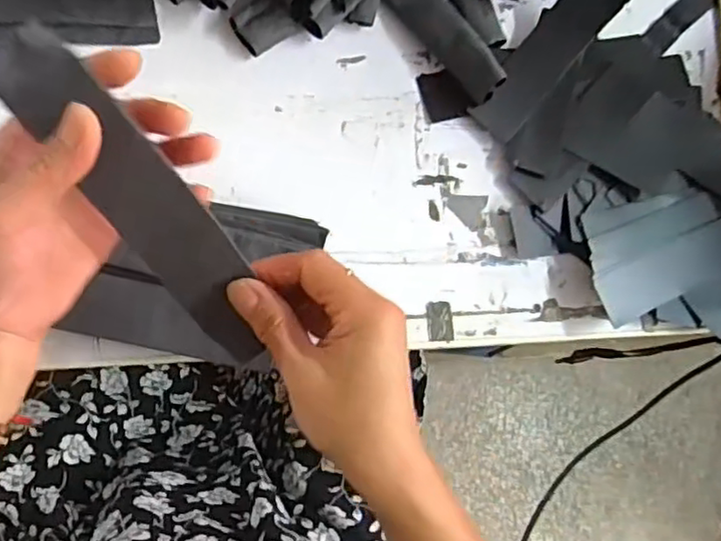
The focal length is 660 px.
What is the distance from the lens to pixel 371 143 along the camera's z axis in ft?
1.851

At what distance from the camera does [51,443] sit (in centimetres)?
51.7

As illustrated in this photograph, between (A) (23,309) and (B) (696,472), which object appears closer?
(A) (23,309)

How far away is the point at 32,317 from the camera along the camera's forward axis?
299 mm

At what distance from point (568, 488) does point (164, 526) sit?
3.788ft

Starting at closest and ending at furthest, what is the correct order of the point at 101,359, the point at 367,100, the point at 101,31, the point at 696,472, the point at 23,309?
the point at 23,309, the point at 101,359, the point at 101,31, the point at 367,100, the point at 696,472

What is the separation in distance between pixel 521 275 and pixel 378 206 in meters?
0.136

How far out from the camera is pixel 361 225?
544 millimetres

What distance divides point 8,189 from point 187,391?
0.391m

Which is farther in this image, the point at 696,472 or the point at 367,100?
the point at 696,472

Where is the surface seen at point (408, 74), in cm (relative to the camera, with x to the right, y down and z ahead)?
(3.8, -16.6, 58.7)

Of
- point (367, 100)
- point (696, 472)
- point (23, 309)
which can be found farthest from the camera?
point (696, 472)

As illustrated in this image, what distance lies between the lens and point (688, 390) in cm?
150.5

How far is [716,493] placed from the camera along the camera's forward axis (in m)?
1.473

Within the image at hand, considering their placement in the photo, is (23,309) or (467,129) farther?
(467,129)

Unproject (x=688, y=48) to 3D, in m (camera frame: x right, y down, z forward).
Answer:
(0.300, -0.204, 0.666)

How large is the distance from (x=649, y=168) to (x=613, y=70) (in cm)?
9.2

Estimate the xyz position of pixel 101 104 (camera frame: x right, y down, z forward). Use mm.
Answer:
(-114, -72, 284)

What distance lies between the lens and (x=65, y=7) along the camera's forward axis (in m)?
0.501

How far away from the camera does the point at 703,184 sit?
2.003 feet

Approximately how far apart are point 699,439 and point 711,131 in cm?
108.6

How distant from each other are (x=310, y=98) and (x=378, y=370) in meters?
0.315

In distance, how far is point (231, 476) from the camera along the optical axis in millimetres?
512
